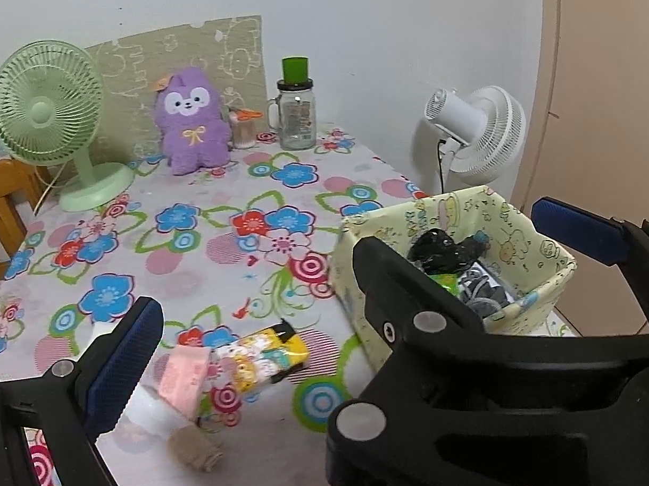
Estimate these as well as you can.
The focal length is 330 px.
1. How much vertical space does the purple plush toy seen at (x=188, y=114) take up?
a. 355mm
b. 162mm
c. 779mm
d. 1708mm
b
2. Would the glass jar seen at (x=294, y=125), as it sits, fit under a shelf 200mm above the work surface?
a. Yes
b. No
a
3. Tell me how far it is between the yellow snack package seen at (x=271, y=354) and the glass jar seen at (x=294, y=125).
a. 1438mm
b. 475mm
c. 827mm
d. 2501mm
b
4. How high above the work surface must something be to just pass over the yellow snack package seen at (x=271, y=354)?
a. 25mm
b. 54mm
a
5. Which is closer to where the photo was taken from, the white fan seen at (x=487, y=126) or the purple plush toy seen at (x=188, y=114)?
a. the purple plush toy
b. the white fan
a
